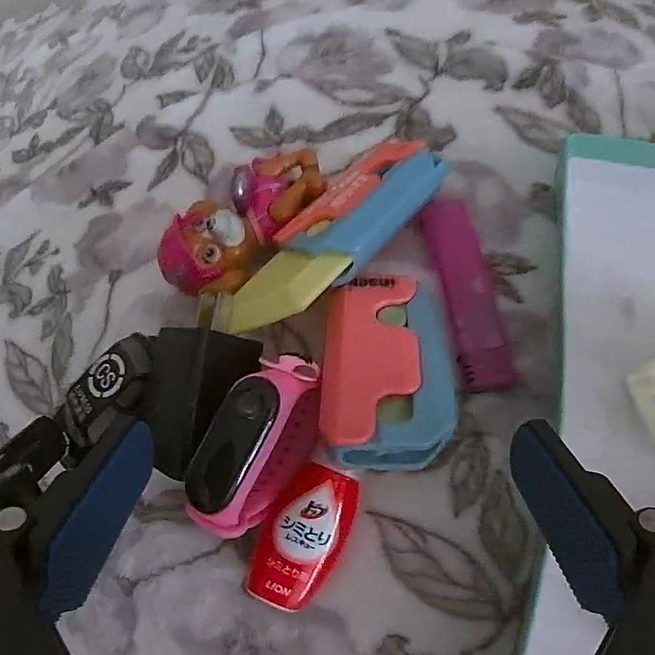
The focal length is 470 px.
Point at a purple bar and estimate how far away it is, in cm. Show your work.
Pixel: (469, 303)
Opposite edges: (443, 301), (494, 287)
Size in the image = √((494 − 443)² + (301 − 287)²) = 53 px
Real size ≈ 2.1 cm
Distance = focal length × real size ÷ size in the image = 470 × 2.1 ÷ 53 = 18.6 cm
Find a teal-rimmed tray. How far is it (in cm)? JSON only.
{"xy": [607, 299], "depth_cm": 16.6}
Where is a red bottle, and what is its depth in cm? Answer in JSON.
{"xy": [305, 540], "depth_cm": 14.0}
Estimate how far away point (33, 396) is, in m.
0.205
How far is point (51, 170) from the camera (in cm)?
27.7
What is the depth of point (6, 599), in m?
0.047
